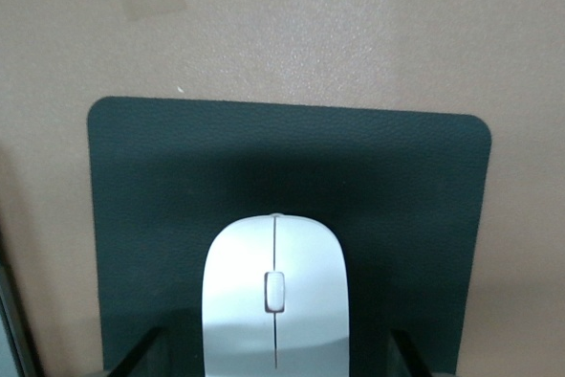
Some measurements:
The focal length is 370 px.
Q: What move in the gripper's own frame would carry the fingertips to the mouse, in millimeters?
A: left by 0 millimetres; up by 25 millimetres; back by 17 millimetres
